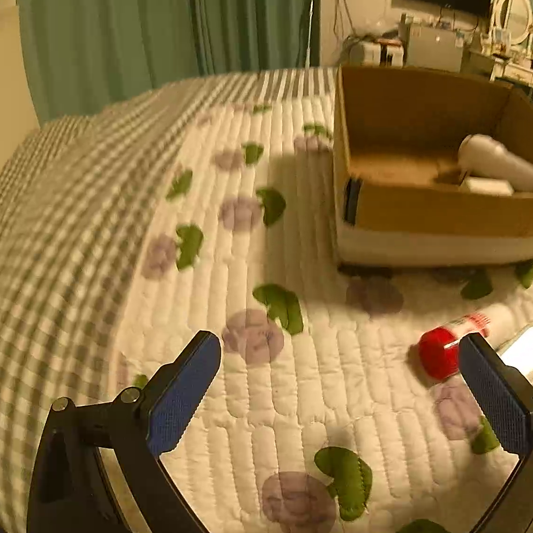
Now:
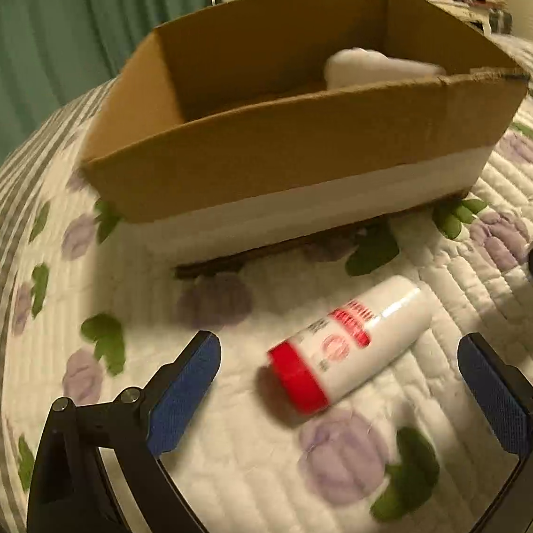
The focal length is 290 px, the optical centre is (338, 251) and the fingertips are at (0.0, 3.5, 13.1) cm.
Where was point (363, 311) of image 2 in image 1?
[485, 318]
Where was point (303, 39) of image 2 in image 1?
[445, 113]
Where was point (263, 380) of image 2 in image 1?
[411, 354]
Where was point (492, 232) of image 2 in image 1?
out of view
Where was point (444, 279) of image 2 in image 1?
[518, 313]
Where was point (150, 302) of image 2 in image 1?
[321, 284]
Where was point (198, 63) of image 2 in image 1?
[362, 109]
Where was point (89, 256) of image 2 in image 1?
[257, 234]
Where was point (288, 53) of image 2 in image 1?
[431, 120]
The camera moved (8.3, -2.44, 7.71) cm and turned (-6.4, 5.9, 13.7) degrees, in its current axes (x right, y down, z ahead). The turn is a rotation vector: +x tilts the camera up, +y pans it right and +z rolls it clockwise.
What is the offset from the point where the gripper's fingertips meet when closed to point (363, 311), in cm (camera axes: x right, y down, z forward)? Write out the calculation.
Match in image 1: (485, 318)
Lens distortion: too large to triangulate
Depth by eye ~ 12.9 cm
Right of the camera = (x - centre x) * depth / focal length = (363 - 338) * 12.9 / 290 = 1.1 cm
Down from the camera = (y - centre y) * depth / focal length = (311 - 251) * 12.9 / 290 = 2.7 cm
Offset = (right, down, depth) - fingertips = (1.1, 2.7, 12.9) - (0.0, 3.5, 13.1) = (1.1, -0.8, -0.2) cm
Between the fingers? yes
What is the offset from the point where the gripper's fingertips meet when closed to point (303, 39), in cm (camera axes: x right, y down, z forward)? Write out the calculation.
Match in image 1: (445, 113)
Lens distortion: too large to triangulate
Depth by eye ~ 21.6 cm
Right of the camera ~ -3.2 cm
Down from the camera ~ -19.9 cm
Offset = (right, down, depth) - fingertips = (-3.2, -19.9, 21.6) - (0.0, 3.5, 13.1) = (-3.2, -23.4, 8.5) cm
Between the fingers? no
